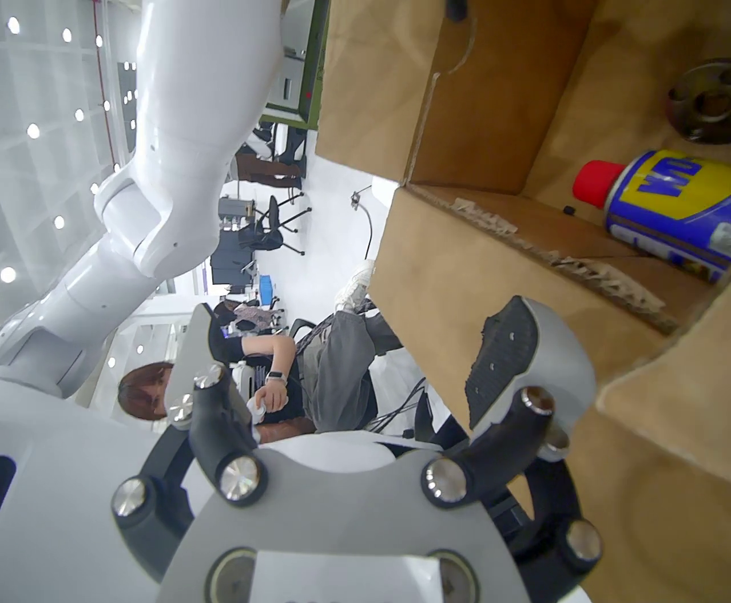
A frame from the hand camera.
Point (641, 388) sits 3.9 inches from the camera.
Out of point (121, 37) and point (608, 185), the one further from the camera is point (121, 37).
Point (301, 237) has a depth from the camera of 126.2 inches.
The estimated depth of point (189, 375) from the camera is 3.3 inches.
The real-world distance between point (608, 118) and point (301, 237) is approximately 126.1 inches.
